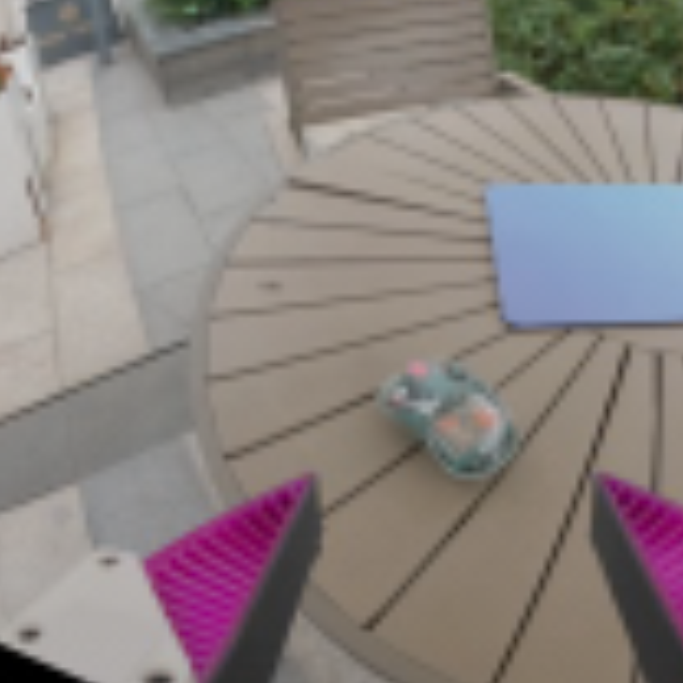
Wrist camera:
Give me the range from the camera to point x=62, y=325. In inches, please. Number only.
68.9
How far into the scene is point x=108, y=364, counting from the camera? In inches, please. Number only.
63.0
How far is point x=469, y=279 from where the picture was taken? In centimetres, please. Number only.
47.5
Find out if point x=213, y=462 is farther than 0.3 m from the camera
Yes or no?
Yes
